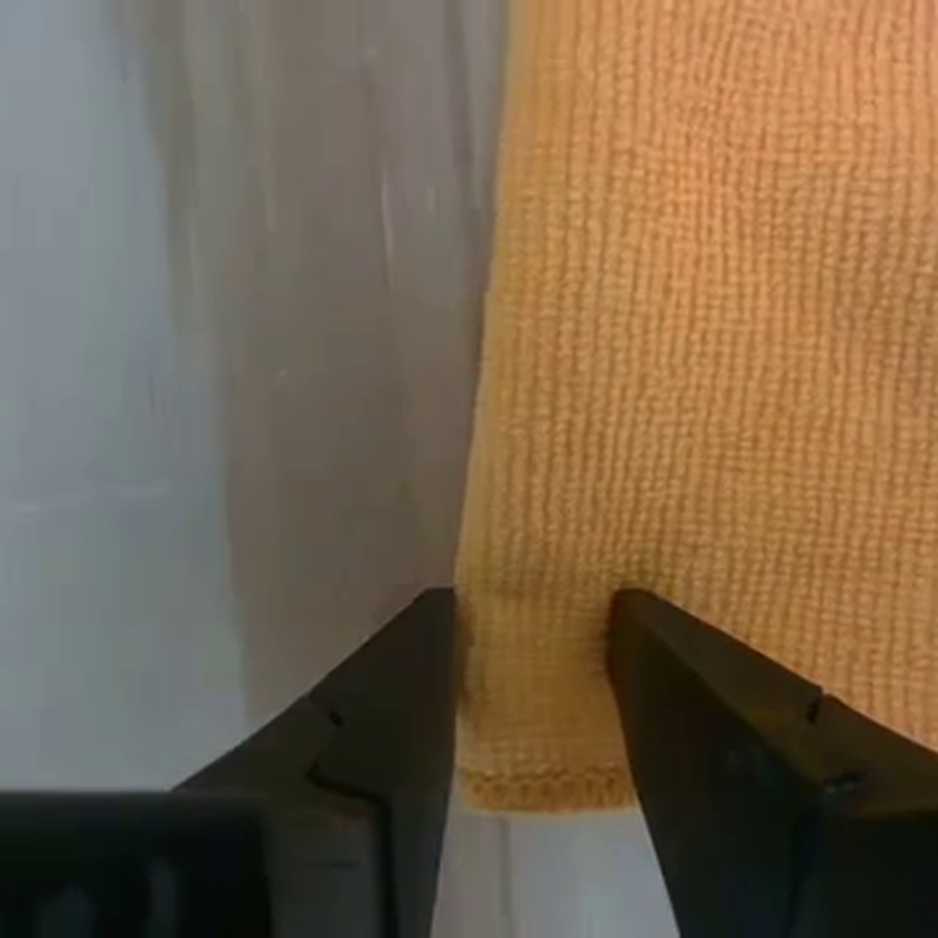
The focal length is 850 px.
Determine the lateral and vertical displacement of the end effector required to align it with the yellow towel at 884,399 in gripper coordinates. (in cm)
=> right 4.3 centimetres / up 2.7 centimetres
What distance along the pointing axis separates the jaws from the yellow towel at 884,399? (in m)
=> 0.006 metres
